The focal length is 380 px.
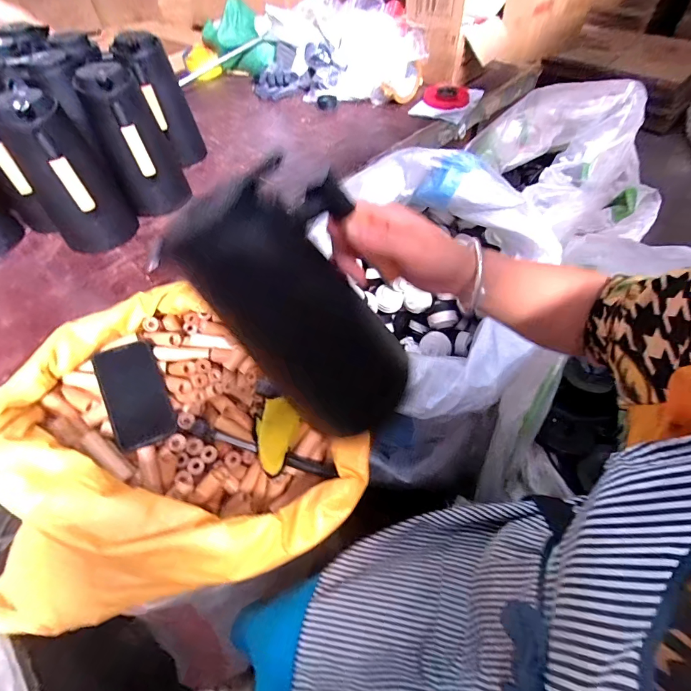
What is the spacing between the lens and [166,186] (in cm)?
74.6

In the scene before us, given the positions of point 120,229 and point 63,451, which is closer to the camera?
point 63,451

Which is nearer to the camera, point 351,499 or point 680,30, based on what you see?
point 351,499

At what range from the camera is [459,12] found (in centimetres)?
99.0

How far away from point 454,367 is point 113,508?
1.632 feet

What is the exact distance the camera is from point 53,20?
75.74 inches

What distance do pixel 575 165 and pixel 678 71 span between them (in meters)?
1.066

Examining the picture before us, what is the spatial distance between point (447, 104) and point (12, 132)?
36.77 inches

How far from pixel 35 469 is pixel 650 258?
93.4 centimetres

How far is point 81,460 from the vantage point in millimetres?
457

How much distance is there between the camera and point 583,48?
5.153ft

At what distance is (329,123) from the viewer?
3.224ft

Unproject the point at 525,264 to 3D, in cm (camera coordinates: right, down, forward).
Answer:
(18.4, -8.3, 37.7)

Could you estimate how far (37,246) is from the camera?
0.758 metres

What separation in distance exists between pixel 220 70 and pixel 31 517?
53.72 inches

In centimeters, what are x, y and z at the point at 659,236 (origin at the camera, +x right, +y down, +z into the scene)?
(133.8, -46.5, 155.3)

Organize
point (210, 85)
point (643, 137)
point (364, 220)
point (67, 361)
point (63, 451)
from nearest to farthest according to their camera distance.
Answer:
point (364, 220)
point (63, 451)
point (67, 361)
point (210, 85)
point (643, 137)

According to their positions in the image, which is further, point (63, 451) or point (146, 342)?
point (146, 342)

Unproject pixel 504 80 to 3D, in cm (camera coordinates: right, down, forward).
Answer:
(43.9, -72.9, 98.6)

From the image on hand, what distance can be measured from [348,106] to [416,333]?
66.2cm

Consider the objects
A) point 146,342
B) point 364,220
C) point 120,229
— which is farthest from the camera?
point 120,229

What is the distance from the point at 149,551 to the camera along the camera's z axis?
1.368ft

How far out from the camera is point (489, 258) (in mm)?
350
